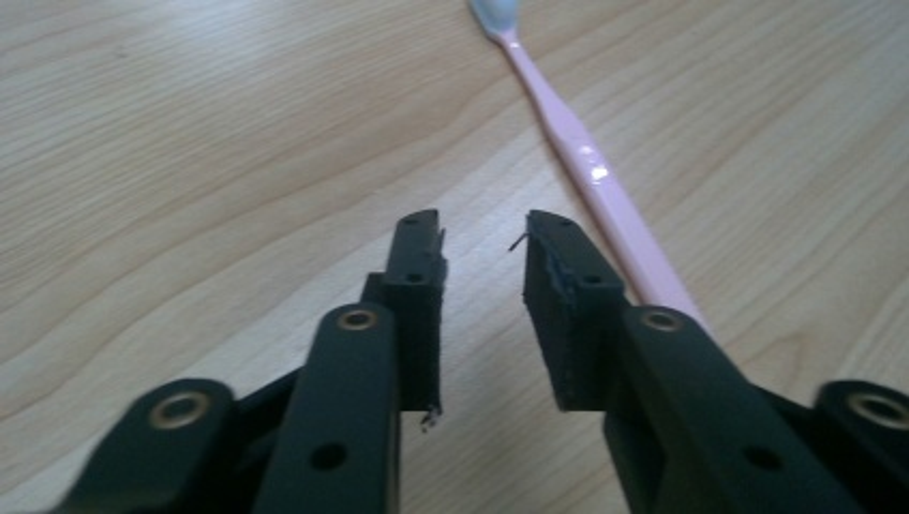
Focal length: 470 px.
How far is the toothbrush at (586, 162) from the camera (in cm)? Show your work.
Physical size: about 1.3 cm
Endpoints: (570, 172), (602, 153)
Apparent size = sqrt((602 - 570)^2 + (172 - 153)^2) = 37 px
Depth = focal length * physical size / apparent size = 470 * 1.3 / 37 = 16.5 cm
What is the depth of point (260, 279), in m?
0.132
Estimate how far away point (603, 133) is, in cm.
16.8
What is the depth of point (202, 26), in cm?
17.0
